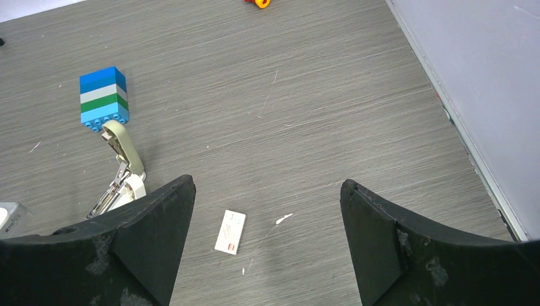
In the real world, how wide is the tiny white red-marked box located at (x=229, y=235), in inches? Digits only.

1.2

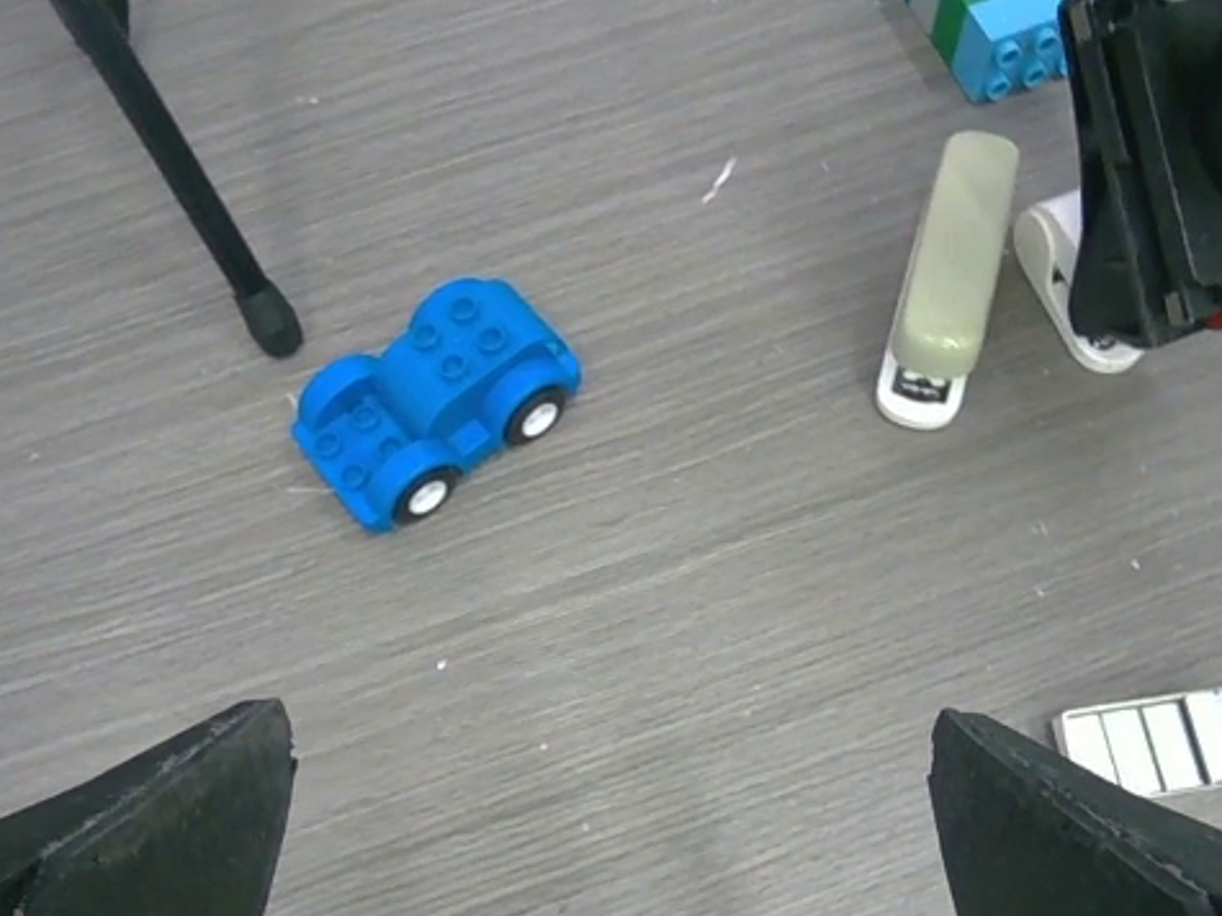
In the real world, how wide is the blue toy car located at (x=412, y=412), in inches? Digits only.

1.9

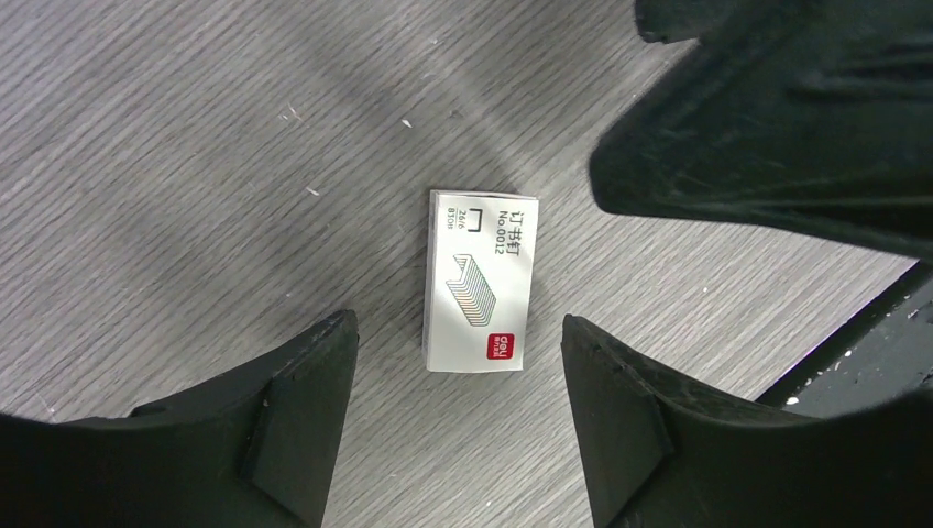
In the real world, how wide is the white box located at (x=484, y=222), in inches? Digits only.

1.3

